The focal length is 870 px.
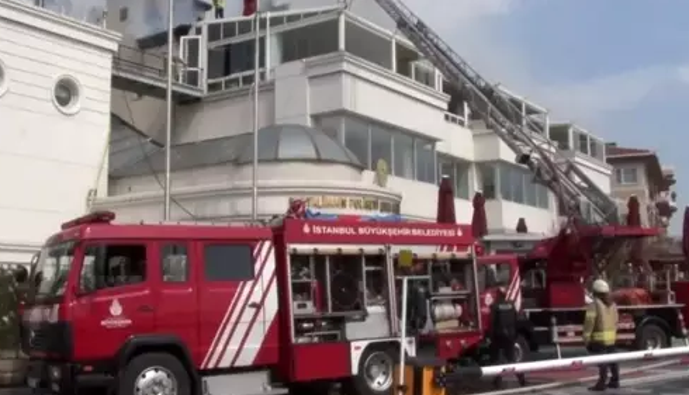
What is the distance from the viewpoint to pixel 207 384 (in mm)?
11965

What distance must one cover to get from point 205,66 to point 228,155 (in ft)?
26.4

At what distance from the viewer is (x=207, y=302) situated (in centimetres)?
1198

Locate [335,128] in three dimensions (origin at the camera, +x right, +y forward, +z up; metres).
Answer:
(-0.30, 28.74, 2.28)

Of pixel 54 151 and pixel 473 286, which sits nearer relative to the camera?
pixel 473 286

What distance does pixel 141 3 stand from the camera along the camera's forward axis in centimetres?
4014

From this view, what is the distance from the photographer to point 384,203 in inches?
1014

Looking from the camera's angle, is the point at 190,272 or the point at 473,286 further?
the point at 473,286

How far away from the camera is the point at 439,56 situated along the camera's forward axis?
110 ft

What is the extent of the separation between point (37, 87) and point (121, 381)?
15415 millimetres

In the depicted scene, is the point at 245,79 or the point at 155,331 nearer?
the point at 155,331

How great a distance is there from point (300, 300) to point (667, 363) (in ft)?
33.3

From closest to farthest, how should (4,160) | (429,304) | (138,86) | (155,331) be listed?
(155,331) → (429,304) → (4,160) → (138,86)

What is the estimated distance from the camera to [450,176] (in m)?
36.9

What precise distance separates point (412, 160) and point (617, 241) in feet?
42.4

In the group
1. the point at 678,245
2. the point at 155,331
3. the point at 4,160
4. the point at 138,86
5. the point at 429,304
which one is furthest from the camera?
the point at 678,245

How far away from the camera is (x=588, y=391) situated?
14184 millimetres

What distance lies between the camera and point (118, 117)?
3207 cm

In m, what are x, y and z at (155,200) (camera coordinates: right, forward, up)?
(-5.50, 25.26, -0.08)

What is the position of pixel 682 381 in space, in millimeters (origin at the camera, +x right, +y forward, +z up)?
(6085, 15618, -3314)

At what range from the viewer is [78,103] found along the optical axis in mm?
25457

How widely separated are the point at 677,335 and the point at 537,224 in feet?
69.0

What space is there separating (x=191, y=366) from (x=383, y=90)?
19925 mm
